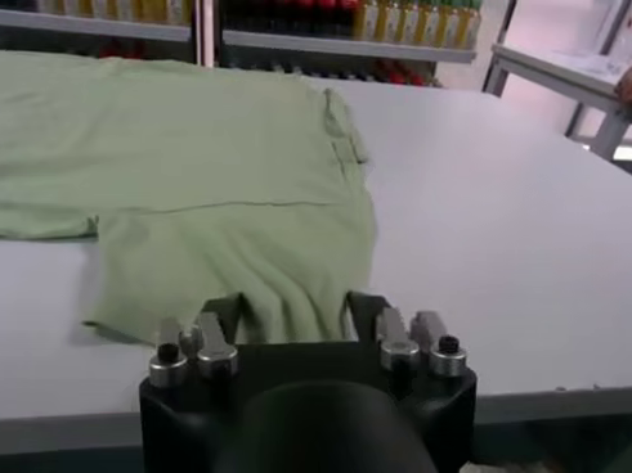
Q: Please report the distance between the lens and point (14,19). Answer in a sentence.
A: Point (14,19) is at a depth of 124.2 centimeters.
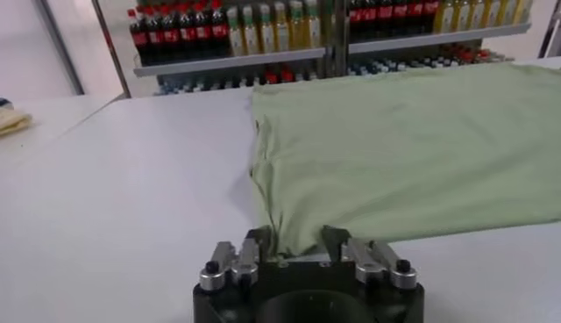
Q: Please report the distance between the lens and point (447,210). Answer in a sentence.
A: Point (447,210) is at a depth of 25.3 centimeters.
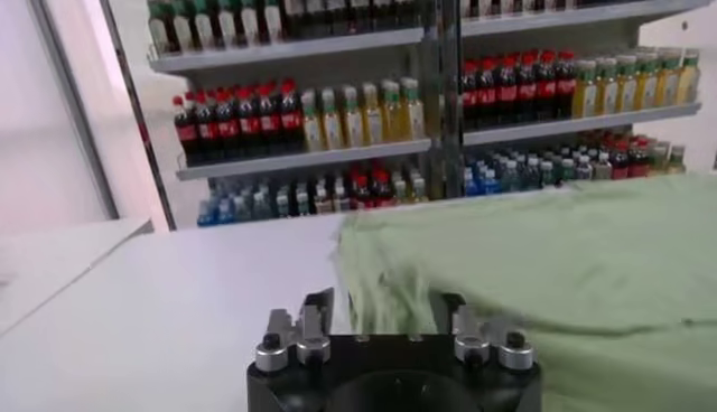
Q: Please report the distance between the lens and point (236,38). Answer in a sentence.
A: Point (236,38) is at a depth of 119.6 centimeters.
